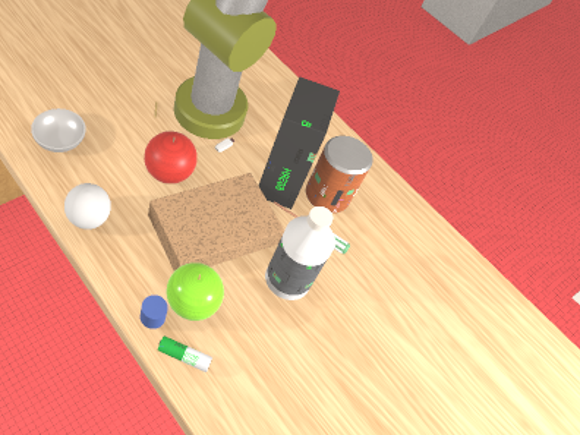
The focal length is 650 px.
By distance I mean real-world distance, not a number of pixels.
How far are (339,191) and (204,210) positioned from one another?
0.207 metres

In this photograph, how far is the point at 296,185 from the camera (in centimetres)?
99.5

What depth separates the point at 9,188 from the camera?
1668mm

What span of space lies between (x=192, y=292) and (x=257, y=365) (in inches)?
5.32

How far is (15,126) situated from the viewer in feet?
3.265

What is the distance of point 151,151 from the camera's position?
960 mm

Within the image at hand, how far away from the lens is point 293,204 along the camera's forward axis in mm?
1032

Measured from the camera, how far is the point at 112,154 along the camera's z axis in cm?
101.4

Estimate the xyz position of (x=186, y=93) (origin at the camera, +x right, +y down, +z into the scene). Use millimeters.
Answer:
(-173, -209, 1081)

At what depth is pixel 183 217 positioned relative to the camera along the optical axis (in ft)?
3.072

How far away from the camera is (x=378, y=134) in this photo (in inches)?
86.95

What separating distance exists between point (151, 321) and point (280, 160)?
297mm

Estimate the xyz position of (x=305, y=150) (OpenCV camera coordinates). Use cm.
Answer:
(2.1, -9.5, 93.2)

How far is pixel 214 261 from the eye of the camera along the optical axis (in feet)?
3.086

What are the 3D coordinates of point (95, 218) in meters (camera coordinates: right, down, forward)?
(-0.271, 0.003, 0.891)
